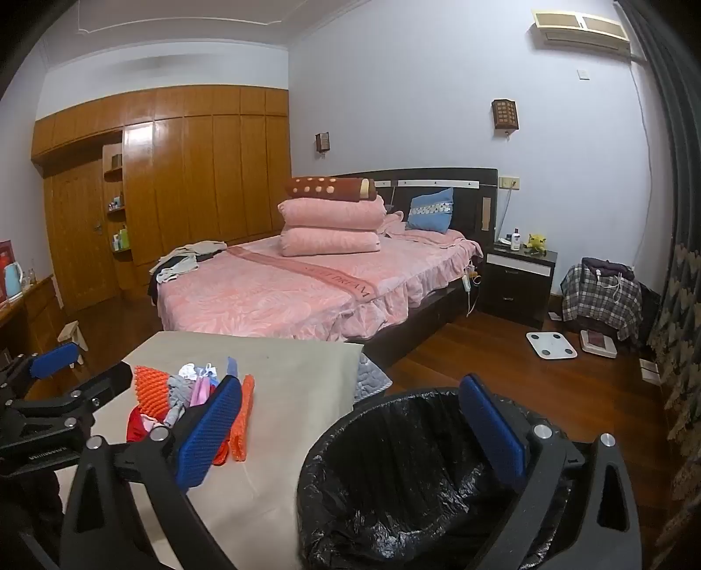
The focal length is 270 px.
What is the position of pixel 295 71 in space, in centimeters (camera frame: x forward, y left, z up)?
(281.9, 81.4, 334.2)

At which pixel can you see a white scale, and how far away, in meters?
(551, 345), 1.262 meters

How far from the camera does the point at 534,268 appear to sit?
1.38 metres

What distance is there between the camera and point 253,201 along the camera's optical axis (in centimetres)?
325.8

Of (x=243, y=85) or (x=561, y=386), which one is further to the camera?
(x=243, y=85)

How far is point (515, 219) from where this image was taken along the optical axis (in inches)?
66.74

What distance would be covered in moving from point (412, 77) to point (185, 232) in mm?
2989

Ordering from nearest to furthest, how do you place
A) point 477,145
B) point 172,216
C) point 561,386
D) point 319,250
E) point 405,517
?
1. point 405,517
2. point 561,386
3. point 319,250
4. point 477,145
5. point 172,216

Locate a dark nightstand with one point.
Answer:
(517, 281)

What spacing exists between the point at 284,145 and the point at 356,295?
328.1cm

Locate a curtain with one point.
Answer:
[679, 307]

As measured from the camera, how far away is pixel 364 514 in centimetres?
32.4

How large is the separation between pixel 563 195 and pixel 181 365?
2.25m

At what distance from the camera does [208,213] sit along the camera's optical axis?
2866 millimetres

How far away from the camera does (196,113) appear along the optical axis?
7.513ft

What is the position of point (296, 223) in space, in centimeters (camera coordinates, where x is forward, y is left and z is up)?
(151.0, 31.4, 44.5)

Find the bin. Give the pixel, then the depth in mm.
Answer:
(408, 474), 354 mm

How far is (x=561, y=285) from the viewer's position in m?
1.43

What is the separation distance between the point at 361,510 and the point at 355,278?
941 millimetres

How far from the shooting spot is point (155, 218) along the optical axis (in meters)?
2.39

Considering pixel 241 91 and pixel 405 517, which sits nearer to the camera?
pixel 405 517
